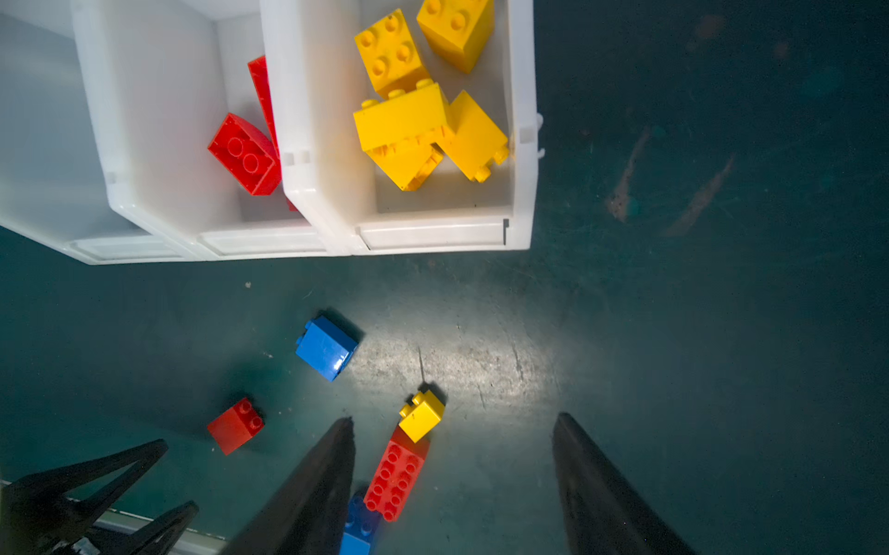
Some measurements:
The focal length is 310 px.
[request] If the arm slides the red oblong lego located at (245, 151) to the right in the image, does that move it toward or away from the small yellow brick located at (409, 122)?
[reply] Toward
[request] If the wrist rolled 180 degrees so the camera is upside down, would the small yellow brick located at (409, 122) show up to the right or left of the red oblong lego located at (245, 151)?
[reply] Left
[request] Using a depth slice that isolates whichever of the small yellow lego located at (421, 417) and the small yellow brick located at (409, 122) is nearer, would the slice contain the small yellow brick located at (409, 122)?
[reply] Yes
